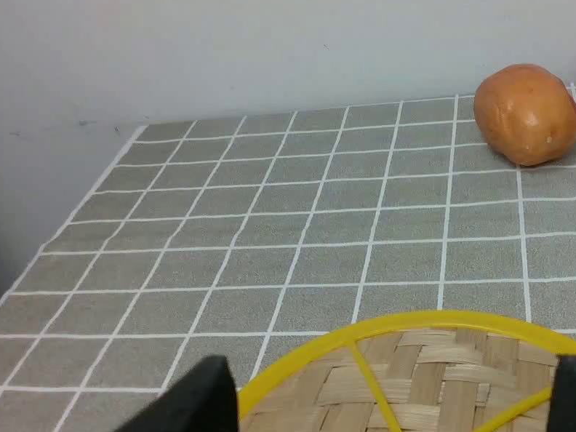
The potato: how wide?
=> 67 mm or so.
